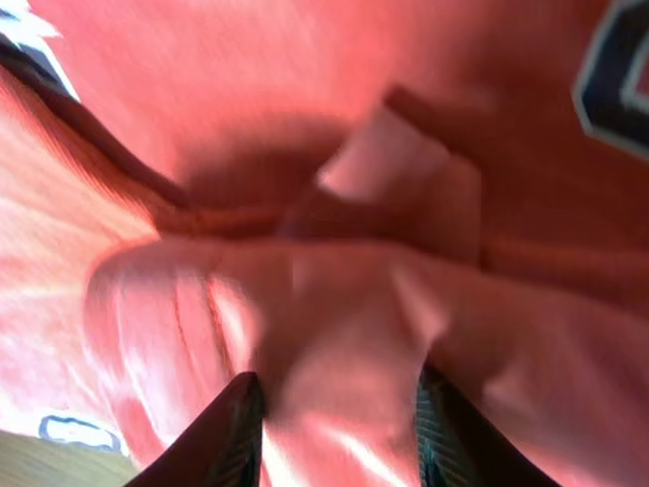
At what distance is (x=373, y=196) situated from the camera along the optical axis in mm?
100

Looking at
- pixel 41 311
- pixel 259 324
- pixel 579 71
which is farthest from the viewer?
pixel 41 311

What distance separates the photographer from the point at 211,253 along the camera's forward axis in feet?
0.382

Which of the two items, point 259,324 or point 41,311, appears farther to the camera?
point 41,311

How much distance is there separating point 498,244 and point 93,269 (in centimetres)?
11.2

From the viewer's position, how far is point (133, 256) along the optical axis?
129mm

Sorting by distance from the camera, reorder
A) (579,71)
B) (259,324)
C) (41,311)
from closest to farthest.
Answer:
1. (579,71)
2. (259,324)
3. (41,311)

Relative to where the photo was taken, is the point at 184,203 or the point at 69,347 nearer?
the point at 184,203

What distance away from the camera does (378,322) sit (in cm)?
10.2

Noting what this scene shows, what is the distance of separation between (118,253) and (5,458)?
19.4 cm

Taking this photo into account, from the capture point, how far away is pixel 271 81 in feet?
0.332

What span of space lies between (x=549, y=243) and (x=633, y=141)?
0.083 feet

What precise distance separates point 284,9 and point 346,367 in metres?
0.075

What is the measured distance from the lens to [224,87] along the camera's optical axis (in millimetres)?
105

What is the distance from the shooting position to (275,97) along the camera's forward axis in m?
0.103

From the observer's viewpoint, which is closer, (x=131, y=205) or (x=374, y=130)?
(x=374, y=130)

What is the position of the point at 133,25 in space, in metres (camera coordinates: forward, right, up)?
(0.103, -0.042, 0.047)

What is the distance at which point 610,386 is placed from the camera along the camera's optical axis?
0.099m

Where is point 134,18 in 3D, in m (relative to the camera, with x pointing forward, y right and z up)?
(0.102, -0.041, 0.049)

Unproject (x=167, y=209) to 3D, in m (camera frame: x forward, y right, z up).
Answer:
(0.124, -0.040, 0.009)

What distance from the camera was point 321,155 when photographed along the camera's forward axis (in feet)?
0.355

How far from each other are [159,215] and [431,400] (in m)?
0.082

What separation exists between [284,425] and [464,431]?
2.18 inches
